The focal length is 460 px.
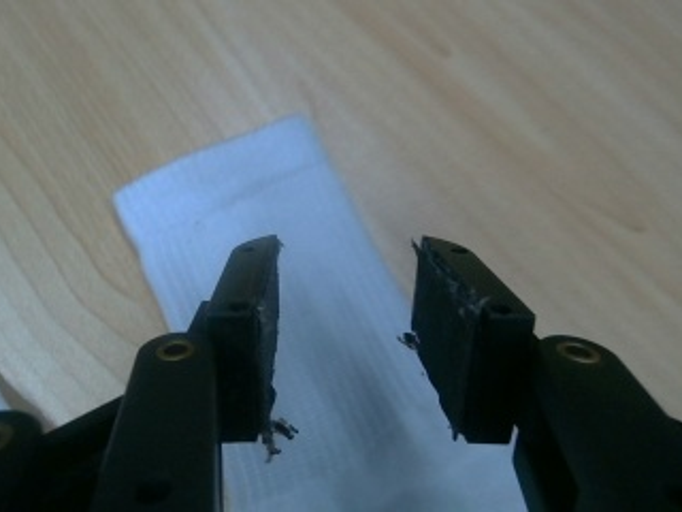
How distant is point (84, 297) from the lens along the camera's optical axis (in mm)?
138

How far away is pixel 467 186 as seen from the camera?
0.17m

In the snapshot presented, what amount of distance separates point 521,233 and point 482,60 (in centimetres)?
7.5

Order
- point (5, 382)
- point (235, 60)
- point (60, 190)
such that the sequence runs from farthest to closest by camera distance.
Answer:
point (235, 60), point (60, 190), point (5, 382)

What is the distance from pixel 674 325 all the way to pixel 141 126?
0.647 feet

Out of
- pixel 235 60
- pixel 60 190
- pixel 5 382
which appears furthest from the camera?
pixel 235 60

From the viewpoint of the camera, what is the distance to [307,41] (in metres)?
0.18

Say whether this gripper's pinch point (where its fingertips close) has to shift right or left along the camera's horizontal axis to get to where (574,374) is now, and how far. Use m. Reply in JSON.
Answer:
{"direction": "right", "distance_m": 0.033}

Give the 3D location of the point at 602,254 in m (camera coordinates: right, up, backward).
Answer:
(0.092, 0.000, -0.171)

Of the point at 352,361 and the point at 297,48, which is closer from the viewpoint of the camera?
the point at 352,361

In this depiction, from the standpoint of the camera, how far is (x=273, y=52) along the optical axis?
0.18 metres

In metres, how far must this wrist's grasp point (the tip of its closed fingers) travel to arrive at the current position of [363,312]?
0.04

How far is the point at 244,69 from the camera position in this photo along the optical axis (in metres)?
0.17

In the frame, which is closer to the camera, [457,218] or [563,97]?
[457,218]

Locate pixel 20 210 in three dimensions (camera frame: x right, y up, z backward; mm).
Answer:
(-106, 15, -143)

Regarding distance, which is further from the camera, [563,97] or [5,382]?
[563,97]

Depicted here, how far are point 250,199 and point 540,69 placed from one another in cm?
13.1

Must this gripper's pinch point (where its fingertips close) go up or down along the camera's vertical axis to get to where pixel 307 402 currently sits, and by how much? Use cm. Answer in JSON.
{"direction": "down", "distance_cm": 3.8}

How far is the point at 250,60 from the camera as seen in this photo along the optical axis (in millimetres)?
176

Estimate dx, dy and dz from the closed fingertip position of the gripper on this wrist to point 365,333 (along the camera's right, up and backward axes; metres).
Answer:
(0.008, -0.018, -0.036)

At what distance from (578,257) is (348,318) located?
0.09 metres

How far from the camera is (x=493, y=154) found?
0.18 meters

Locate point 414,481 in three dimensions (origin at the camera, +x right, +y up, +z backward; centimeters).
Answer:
(2.1, -6.6, -13.7)

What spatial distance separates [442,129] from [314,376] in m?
0.10

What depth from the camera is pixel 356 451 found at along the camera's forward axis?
0.14 m

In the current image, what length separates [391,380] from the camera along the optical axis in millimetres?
145

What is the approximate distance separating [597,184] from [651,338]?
0.189ft
